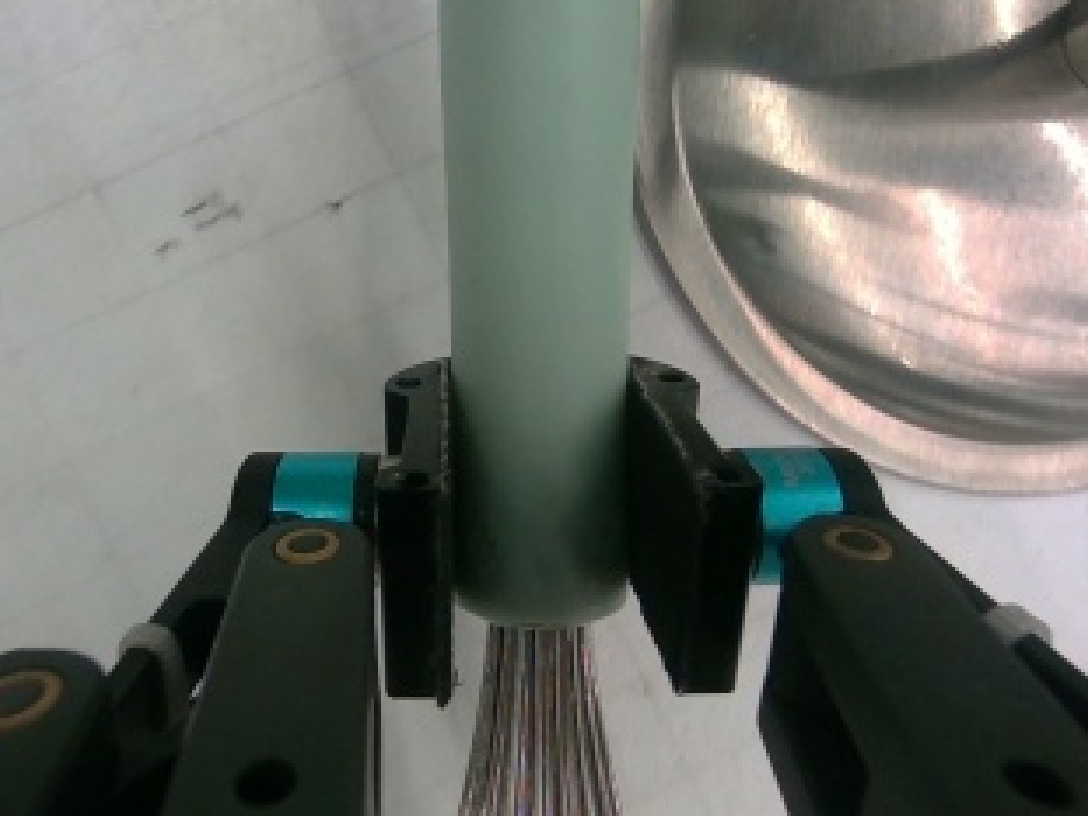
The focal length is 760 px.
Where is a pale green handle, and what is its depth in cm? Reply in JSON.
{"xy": [540, 33], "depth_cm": 7.9}
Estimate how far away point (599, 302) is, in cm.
8.6
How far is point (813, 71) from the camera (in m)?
0.127
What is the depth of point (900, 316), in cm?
13.2
